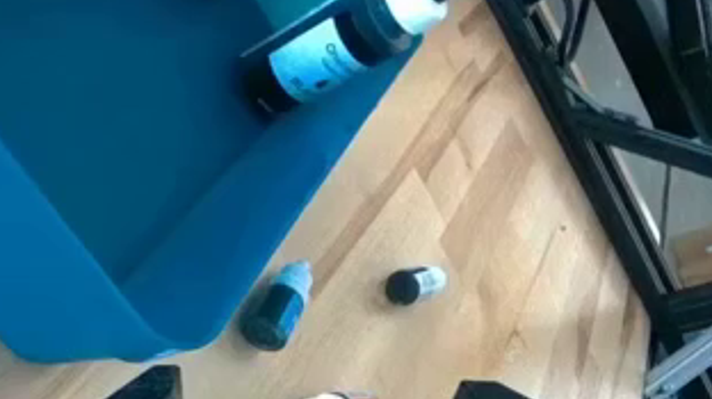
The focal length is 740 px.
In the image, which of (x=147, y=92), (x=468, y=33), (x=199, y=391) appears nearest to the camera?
(x=199, y=391)

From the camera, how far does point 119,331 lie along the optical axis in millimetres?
182

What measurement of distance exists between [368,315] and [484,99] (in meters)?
0.295

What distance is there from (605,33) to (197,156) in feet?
2.825

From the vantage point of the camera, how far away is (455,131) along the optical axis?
21.98 inches

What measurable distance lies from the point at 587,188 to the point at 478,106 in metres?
0.200

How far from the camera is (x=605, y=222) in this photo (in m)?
0.763

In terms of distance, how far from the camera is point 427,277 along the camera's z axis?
412 mm

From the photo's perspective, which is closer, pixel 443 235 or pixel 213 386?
pixel 213 386

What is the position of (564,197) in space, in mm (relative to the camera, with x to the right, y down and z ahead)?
(187, 0, 707)

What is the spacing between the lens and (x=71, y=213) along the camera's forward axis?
0.257m

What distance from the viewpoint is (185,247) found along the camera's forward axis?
10.49 inches

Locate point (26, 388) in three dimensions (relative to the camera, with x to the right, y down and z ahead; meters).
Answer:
(-0.104, 0.060, 0.218)

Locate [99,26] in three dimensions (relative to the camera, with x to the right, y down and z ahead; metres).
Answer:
(-0.107, -0.072, 0.303)

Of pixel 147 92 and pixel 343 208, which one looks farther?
pixel 343 208

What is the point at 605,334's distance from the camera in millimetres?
666

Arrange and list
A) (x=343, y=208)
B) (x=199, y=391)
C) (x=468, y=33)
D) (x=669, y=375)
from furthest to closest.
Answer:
(x=669, y=375) → (x=468, y=33) → (x=343, y=208) → (x=199, y=391)

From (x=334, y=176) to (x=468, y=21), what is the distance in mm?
305

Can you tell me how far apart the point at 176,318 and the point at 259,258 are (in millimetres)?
31

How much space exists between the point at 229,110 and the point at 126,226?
0.097 m

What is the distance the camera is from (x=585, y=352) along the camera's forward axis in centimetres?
61.2

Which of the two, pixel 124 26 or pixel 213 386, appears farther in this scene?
pixel 124 26

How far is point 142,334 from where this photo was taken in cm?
17.8
